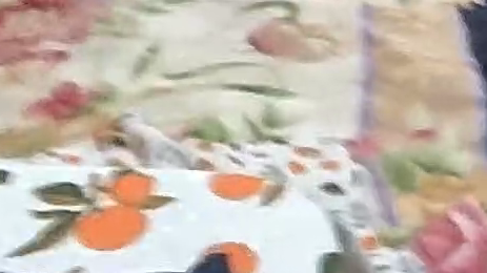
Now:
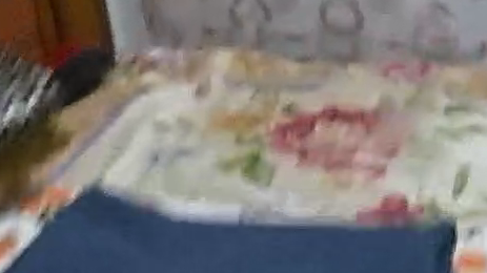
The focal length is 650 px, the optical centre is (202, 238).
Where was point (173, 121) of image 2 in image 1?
out of view
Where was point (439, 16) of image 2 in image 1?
out of view
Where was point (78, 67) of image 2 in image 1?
out of view
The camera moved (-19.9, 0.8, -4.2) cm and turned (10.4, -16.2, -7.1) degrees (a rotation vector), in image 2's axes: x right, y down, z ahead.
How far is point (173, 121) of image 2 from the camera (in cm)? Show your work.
Match in image 1: out of view, so can't triangulate
Depth by eye ≈ 123.7 cm
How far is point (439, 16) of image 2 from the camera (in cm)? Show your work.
Match in image 1: out of view, so can't triangulate
Depth by eye ≈ 184.5 cm
